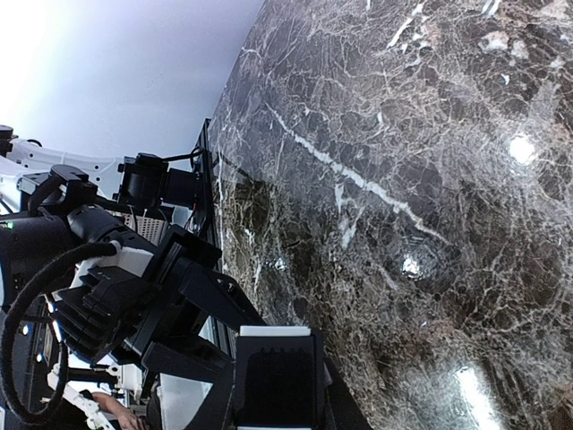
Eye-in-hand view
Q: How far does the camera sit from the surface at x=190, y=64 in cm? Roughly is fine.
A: Its depth is about 55cm.
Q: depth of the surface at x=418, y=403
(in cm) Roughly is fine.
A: It's 11cm away.
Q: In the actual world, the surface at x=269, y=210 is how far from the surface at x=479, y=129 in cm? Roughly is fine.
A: It's about 20cm.
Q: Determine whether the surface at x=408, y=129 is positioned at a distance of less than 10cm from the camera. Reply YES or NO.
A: NO
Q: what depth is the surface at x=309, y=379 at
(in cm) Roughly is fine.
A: It's 7cm away.
